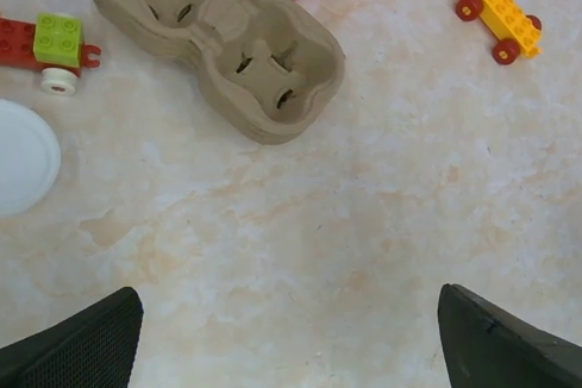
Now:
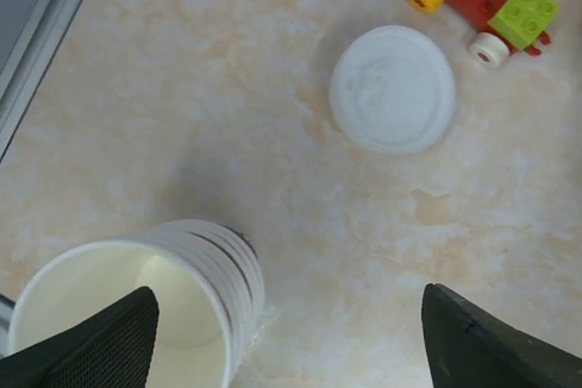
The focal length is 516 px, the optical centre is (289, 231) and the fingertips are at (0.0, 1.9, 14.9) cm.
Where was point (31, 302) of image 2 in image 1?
out of view
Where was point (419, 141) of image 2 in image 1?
[46, 180]
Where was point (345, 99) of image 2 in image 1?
out of view
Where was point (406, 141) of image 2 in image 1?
[37, 187]
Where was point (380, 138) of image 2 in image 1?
[13, 198]
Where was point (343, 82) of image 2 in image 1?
out of view
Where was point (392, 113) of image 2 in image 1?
[8, 173]
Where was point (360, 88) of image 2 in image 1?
out of view
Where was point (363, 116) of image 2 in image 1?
out of view
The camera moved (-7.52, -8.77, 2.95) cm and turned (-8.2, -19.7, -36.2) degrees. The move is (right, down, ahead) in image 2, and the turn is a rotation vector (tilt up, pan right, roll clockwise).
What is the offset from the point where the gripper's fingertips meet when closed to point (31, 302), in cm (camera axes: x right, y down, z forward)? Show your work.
Match in image 1: out of view, so can't triangulate
Depth ≈ 20.0 cm
Right of the camera = (x - centre x) · depth / focal length = (31 - 289) · 20.0 / 516 = -10.0 cm
Down from the camera = (y - centre y) · depth / focal length = (302 - 231) · 20.0 / 516 = 2.8 cm
Offset = (right, down, depth) - fingertips = (-10.0, 2.8, 20.0) - (0.0, 1.9, 14.9) = (-10.0, 0.9, 5.1) cm
Between the fingers? no
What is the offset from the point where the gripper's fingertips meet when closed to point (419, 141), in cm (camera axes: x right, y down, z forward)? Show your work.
Match in image 1: (46, 180)
Lens distortion: small
With the camera's turn undone = (46, 180) rotated by (8.2, 19.7, 36.2) degrees = (317, 38)
Shift in y = 38 - 141 = -103 px
Pixels from centre = 38 - 231 = -193 px
Depth = (focal length · move down - pixels from centre · move ahead) / shift = (516 · (-8.77) - (-193) · 2.95) / (-103) = (-4525.32 - (-569.35)) / (-103) = -3955.97 / (-103) = 38.4 cm
Right of the camera = (x - centre x) · depth / focal length = (419 - 289) · 38.4 / 516 = 9.7 cm
Down from the camera = (y - centre y) · depth / focal length = (141 - 231) · 38.4 / 516 = -6.7 cm
Offset = (right, down, depth) - fingertips = (9.7, -6.7, 38.4) - (0.0, 1.9, 14.9) = (9.7, -8.6, 23.5) cm
Between the fingers? no
